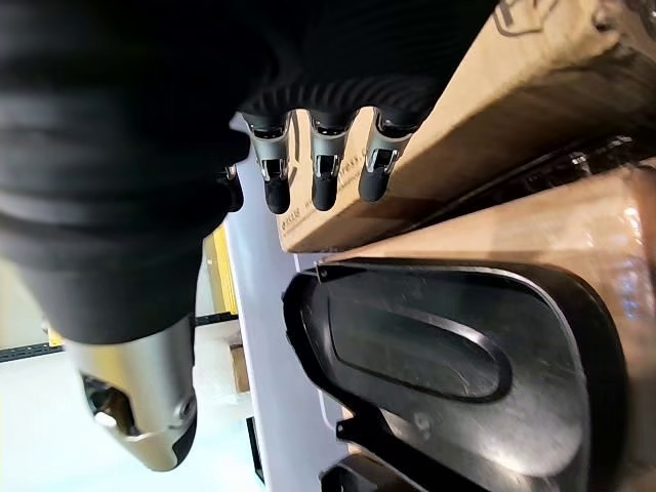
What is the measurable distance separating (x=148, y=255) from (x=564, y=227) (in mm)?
173

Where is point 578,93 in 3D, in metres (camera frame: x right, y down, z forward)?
(0.109, -0.069, 0.132)

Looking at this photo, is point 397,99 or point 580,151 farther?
point 580,151

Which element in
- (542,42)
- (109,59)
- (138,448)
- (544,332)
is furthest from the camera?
(544,332)

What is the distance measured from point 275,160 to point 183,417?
0.354ft

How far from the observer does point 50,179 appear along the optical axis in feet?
0.151

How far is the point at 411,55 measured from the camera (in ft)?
0.226

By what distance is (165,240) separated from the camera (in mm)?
57

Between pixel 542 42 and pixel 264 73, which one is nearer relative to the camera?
pixel 264 73

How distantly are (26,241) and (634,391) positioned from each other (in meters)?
0.204

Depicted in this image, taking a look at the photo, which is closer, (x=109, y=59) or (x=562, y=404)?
(x=109, y=59)

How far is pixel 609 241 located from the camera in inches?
5.33

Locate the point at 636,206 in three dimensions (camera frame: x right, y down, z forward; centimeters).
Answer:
(12.8, -2.2, 12.7)

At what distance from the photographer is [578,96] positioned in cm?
13.5

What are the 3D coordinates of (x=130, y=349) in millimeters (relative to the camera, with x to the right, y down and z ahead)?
(-38, 18, 67)

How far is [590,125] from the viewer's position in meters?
0.157

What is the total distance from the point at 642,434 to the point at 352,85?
180mm

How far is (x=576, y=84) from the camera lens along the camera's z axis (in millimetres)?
127

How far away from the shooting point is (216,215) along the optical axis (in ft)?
0.210

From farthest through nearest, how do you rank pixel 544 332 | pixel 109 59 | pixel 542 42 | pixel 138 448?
1. pixel 544 332
2. pixel 542 42
3. pixel 138 448
4. pixel 109 59

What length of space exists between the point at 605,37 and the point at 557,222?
76mm

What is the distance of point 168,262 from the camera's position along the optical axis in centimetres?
6.1

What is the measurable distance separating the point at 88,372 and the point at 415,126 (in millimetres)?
115
